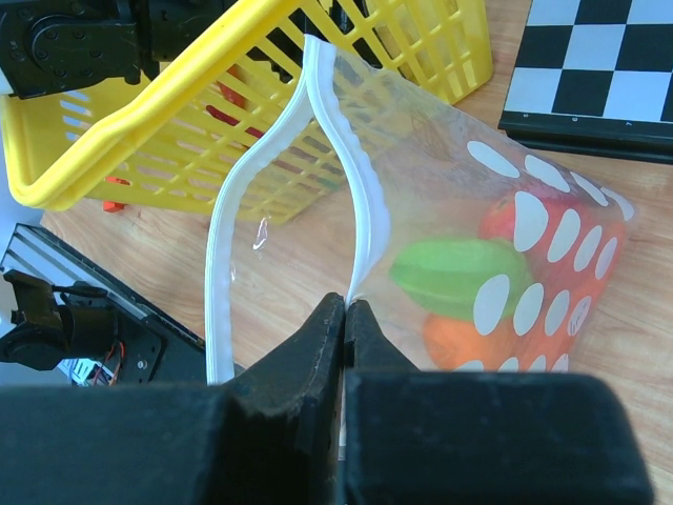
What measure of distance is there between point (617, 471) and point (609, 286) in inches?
13.48

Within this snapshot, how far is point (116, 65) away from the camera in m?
0.282

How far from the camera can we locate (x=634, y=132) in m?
0.295

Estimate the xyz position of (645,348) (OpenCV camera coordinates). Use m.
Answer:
(0.217, 0.068, 0.302)

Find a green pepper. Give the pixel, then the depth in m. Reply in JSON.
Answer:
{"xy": [444, 276], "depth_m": 0.176}

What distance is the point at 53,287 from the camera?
553 mm

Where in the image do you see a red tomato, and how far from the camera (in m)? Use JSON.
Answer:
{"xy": [500, 216], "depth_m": 0.198}

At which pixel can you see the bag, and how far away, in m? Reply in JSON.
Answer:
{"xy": [554, 242], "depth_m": 0.229}

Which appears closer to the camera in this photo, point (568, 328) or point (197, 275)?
point (568, 328)

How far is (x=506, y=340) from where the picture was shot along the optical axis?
21.6 cm

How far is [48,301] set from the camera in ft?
1.634

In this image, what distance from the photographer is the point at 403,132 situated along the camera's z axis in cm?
17.7

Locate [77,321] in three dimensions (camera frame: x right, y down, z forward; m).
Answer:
(-0.292, 0.078, 0.526)

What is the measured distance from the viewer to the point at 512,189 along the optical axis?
0.208 meters

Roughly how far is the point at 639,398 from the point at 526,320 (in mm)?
149

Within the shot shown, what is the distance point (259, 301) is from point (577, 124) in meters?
0.337

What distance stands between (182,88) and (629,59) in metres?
0.300

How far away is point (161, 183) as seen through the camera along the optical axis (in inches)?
12.76

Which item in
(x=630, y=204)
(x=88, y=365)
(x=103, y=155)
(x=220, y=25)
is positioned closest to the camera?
(x=220, y=25)

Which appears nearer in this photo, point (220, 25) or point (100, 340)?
point (220, 25)
